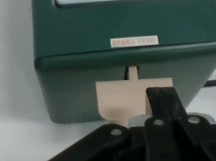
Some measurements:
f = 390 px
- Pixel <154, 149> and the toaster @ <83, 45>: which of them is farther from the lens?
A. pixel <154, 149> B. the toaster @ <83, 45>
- B
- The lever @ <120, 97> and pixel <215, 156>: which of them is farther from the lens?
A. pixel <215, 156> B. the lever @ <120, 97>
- B
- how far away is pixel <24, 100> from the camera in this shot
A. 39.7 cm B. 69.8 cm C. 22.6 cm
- A
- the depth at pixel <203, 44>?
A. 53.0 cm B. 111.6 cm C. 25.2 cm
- C
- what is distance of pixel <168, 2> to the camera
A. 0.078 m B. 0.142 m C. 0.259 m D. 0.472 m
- C
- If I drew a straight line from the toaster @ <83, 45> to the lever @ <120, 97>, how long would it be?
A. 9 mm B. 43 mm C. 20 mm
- B
